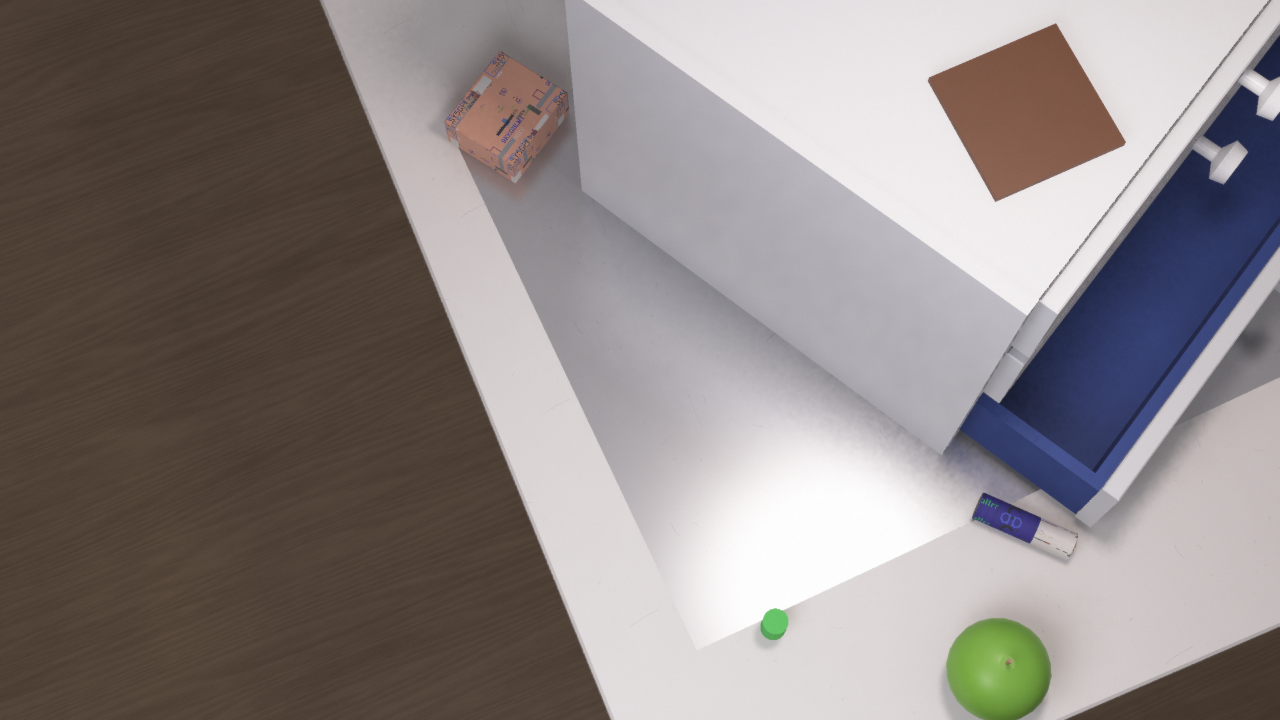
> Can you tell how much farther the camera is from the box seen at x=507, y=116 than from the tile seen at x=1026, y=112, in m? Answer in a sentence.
The box seen at x=507, y=116 is farther from the camera than the tile seen at x=1026, y=112 by 0.28 metres.
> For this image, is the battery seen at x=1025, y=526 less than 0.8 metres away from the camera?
no
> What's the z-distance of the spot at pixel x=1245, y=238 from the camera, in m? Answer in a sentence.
The distance between the lens and the spot at pixel x=1245, y=238 is 1.21 metres.
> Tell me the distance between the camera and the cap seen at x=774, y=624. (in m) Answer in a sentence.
Measured from the camera, the cap seen at x=774, y=624 is 1.13 metres away.
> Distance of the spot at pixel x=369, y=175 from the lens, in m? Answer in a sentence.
The spot at pixel x=369, y=175 lies at roughly 2.08 metres from the camera.
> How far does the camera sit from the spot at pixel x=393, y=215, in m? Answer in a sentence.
In camera coordinates, the spot at pixel x=393, y=215 has a depth of 2.06 metres.
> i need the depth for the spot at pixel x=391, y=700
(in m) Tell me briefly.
The depth of the spot at pixel x=391, y=700 is 1.90 metres.
